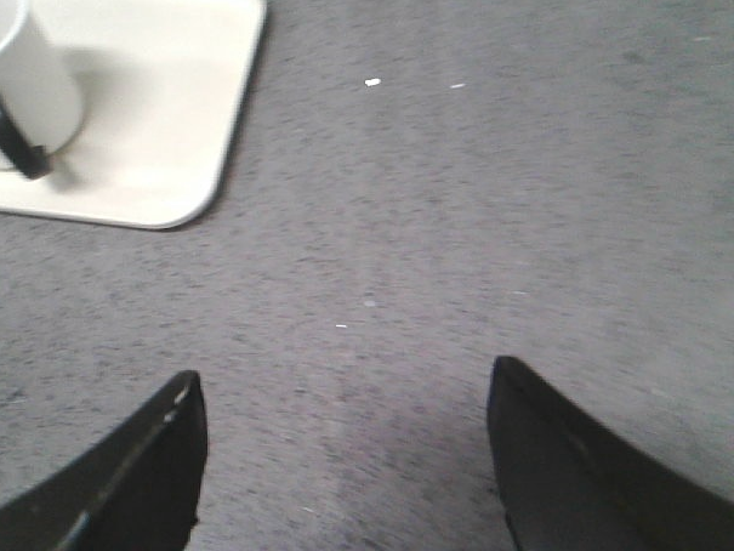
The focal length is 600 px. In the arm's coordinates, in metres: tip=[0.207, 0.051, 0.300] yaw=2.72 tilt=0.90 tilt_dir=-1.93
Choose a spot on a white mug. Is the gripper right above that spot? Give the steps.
White mug: pixel (21, 108)
Going straight down, the gripper lands at: (390, 524)
Offset right in the picture ≈ -0.200 m
Offset up in the picture ≈ 0.216 m
Picture right, in the arm's axes = (cos(yaw), sin(yaw)) = (cos(2.72), sin(2.72)) = (-0.912, 0.409)
Picture up, in the arm's axes = (-sin(yaw), cos(yaw)) = (-0.409, -0.912)
Move = offset right * picture right + offset up * picture up = -0.200 * (-0.912, 0.409) + 0.216 * (-0.409, -0.912) = (0.094, -0.279) m
Target = tip + move = (0.207, 0.051) + (0.094, -0.279) = (0.301, -0.228) m
Distance to move = sqrt(0.094^2 + (-0.279)^2) = 0.294 m
Lined up (within 0.02 m)? 0.294 >= 0.02, so no
